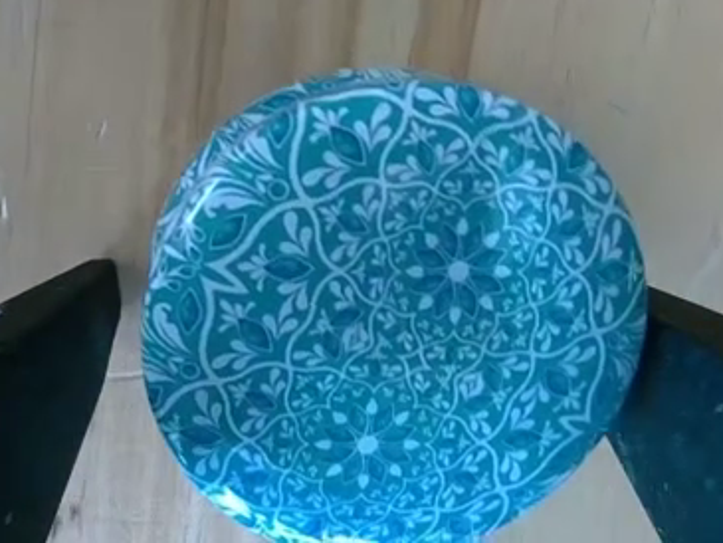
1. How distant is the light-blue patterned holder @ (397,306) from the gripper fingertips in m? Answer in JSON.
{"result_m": 0.032}
